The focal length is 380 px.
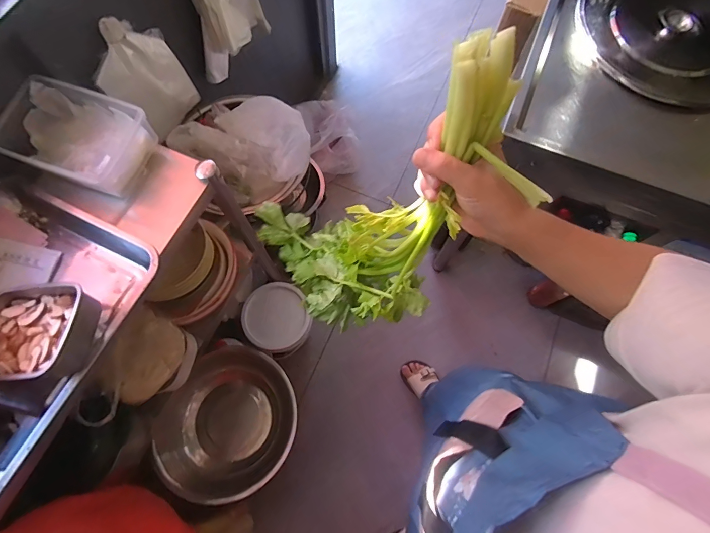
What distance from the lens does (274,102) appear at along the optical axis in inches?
35.00

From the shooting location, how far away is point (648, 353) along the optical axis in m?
0.28

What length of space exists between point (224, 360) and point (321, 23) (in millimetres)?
1269

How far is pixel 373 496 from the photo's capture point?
1.23 m

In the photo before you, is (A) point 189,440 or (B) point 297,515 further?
(B) point 297,515

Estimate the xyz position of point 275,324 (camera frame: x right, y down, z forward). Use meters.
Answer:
(-0.243, 0.178, 1.163)

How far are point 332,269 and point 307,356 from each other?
848 millimetres

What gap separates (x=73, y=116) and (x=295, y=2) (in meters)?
0.97

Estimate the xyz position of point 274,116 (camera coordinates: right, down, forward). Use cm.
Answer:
(-19.0, -35.5, 89.6)

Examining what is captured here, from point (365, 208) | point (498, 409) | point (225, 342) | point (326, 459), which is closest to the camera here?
point (365, 208)

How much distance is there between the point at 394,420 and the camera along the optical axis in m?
1.30

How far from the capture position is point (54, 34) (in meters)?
0.79

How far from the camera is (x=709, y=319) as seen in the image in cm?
24.0

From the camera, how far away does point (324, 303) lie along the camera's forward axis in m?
0.50

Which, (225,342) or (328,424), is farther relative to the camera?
(328,424)

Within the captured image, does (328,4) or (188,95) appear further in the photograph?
(328,4)

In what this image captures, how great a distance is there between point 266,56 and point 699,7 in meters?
1.23

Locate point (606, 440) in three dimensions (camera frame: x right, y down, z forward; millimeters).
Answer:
(172, 119, 258)

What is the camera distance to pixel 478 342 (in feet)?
4.30

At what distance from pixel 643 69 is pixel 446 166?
2.570 ft

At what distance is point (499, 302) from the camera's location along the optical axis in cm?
128.4

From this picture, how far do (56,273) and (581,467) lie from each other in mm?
762

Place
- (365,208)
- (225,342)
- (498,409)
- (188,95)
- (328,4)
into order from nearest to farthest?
(365,208), (498,409), (188,95), (225,342), (328,4)
